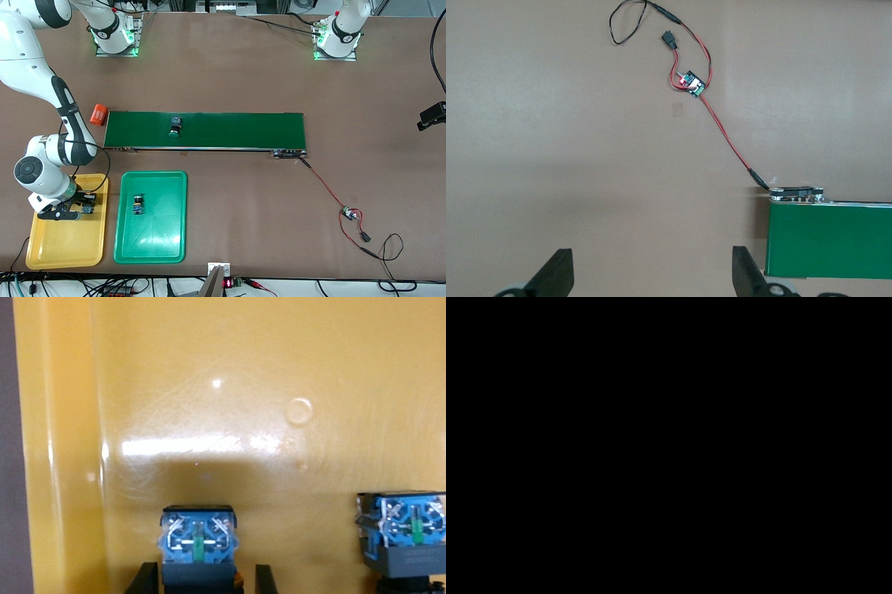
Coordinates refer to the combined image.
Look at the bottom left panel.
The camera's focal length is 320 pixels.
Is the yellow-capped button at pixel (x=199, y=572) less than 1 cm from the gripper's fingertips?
No

